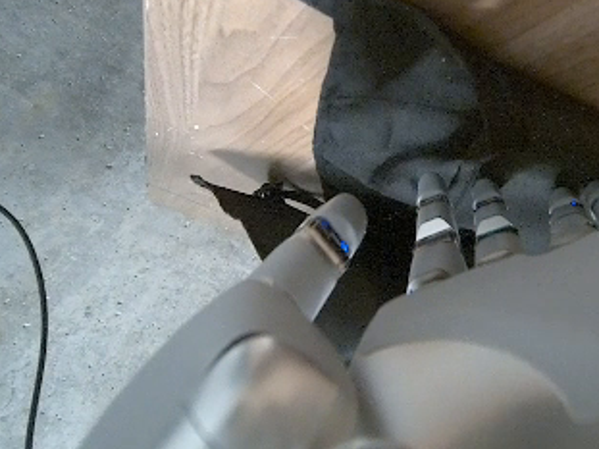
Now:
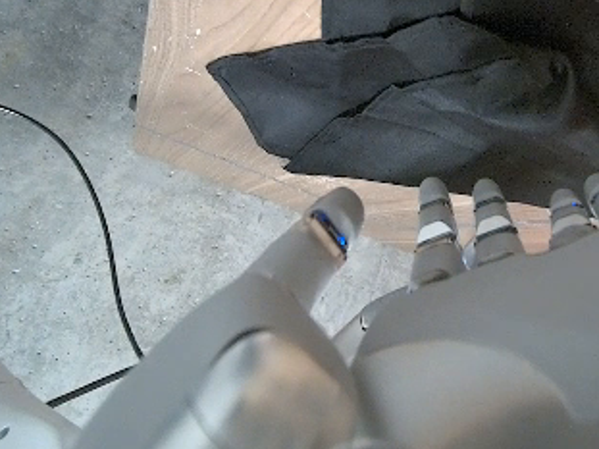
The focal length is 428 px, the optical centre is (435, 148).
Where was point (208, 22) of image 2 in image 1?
[205, 121]
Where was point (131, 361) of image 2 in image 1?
hidden
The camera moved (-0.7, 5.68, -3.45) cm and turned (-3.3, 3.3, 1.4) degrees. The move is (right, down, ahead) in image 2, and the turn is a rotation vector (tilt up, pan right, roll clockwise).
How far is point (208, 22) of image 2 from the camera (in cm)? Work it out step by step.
Same point in image 1: (205, 121)
Lens distortion: small, but non-square pixels can throw off triangulation
Depth by eye ≈ 31.9 cm
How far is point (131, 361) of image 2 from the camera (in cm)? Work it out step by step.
Same point in image 1: hidden, so can't triangulate
Depth by eye ≈ 79.0 cm
